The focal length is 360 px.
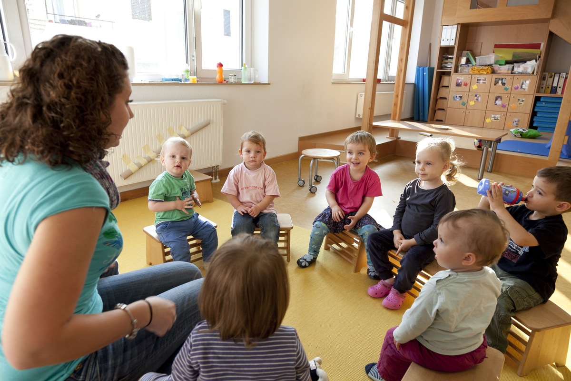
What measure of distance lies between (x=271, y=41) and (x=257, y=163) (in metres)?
2.25

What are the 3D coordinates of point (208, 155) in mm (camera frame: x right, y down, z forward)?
(-766, -351, 3582)

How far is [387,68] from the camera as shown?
6.91 meters

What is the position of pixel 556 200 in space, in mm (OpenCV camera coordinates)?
(1040, 39, 1391)

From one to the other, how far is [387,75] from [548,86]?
2603mm

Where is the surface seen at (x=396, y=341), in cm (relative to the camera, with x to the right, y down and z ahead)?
(37, 50, 119)

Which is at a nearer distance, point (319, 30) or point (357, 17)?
point (319, 30)

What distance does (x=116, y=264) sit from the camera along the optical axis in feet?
3.97

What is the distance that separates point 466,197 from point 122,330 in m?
3.50

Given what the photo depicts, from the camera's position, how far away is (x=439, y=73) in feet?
22.2

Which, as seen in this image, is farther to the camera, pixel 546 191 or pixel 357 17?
pixel 357 17

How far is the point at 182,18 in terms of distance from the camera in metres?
3.38

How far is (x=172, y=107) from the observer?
3121mm

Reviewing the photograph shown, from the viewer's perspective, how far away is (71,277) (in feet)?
1.94

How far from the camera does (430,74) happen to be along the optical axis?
686 cm

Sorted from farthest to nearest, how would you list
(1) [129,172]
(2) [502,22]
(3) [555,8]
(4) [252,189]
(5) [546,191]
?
1. (2) [502,22]
2. (3) [555,8]
3. (1) [129,172]
4. (4) [252,189]
5. (5) [546,191]

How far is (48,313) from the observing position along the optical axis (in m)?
0.57

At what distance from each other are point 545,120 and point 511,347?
5747 mm

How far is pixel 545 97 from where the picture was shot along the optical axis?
5.75 metres

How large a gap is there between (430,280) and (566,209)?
74cm

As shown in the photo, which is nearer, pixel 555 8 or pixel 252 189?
pixel 252 189

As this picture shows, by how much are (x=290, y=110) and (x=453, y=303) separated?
3752 mm

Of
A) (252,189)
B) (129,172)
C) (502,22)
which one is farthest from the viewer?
(502,22)
